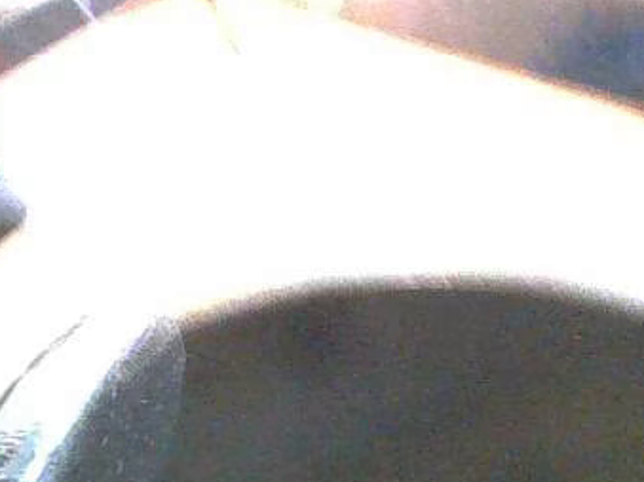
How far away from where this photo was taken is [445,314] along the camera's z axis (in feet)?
0.704

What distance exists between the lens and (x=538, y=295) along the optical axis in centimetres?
19.4

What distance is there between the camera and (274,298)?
226 mm

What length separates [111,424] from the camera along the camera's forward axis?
2.99 inches

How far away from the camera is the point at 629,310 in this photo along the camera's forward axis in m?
0.174

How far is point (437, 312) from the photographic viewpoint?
21.5 cm

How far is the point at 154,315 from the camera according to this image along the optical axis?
0.306ft

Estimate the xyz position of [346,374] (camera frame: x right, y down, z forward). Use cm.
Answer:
(0.8, 4.2, 23.9)

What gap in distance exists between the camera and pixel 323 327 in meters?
0.230

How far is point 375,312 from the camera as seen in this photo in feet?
0.730

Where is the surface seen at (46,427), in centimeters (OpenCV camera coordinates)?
(-2.4, 1.7, 6.9)
